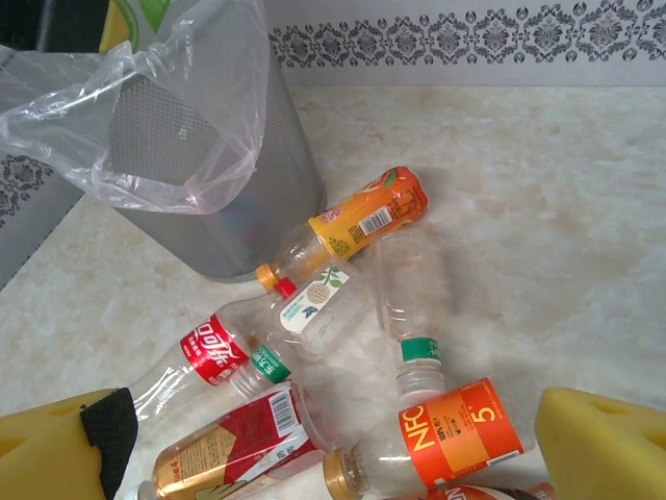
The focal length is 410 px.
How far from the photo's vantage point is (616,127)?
0.467 metres

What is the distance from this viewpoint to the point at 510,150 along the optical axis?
496mm

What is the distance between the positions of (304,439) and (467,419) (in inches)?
4.93

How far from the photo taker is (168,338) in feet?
1.624

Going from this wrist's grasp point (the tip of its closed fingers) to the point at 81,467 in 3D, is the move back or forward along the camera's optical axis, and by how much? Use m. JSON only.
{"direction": "back", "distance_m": 0.018}

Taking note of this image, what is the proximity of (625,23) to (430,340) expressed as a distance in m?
0.416

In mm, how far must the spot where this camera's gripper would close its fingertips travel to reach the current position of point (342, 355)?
328

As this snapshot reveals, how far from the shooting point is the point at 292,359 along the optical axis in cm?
39.2

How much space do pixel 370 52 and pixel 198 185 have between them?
1.331 ft

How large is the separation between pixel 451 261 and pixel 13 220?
0.738 metres

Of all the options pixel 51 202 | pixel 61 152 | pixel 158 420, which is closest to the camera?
pixel 61 152

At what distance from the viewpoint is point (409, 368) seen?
13.44 inches

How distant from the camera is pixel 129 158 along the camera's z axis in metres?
0.309

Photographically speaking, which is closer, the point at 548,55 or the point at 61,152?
the point at 61,152

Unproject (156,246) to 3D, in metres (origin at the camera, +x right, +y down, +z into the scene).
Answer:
(-0.258, -0.012, 0.595)

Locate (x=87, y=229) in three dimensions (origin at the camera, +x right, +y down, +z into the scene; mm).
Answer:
(-405, -41, 671)

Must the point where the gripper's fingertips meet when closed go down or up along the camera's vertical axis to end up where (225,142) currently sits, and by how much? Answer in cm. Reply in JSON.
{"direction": "up", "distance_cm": 12.5}

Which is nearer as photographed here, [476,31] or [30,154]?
[30,154]

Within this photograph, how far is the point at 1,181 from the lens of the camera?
680 mm

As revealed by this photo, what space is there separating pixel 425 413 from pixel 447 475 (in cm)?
4.4

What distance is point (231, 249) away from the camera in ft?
1.431

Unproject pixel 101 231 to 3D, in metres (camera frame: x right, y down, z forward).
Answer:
(-0.374, -0.037, 0.656)

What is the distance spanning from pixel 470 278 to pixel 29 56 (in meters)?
0.490

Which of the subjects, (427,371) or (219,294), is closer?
(427,371)

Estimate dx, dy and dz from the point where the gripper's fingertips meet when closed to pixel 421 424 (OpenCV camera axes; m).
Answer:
(0.065, 0.091, 0.209)

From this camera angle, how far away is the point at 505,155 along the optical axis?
0.494 m

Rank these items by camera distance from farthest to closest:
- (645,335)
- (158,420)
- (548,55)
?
(548,55)
(158,420)
(645,335)
